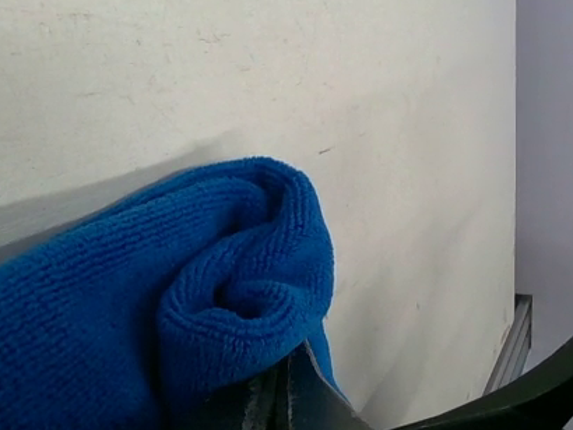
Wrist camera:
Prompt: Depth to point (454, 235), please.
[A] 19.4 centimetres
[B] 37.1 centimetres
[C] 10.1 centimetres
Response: B

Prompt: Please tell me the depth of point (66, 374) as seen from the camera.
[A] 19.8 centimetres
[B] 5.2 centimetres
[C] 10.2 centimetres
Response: C

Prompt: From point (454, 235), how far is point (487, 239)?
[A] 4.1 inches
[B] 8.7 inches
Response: A

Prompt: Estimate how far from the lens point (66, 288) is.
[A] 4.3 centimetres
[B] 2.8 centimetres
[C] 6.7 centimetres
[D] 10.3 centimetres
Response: D

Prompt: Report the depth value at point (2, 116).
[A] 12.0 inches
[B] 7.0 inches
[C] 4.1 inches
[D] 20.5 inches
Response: C

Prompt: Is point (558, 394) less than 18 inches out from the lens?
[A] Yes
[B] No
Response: A

